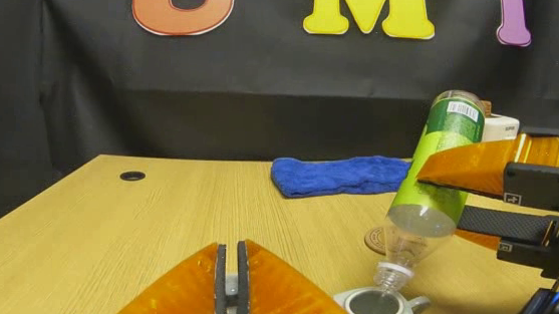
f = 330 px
- Find the white box. Give the pixel, then the depth in cm.
- (502, 125), 53 cm
- Depth of the blue cloth from the viewer? A rough figure will do.
- It's roughly 62 cm from the lens.
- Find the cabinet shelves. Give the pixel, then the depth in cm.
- I'd need a view that shows the cabinet shelves, and this one doesn't.
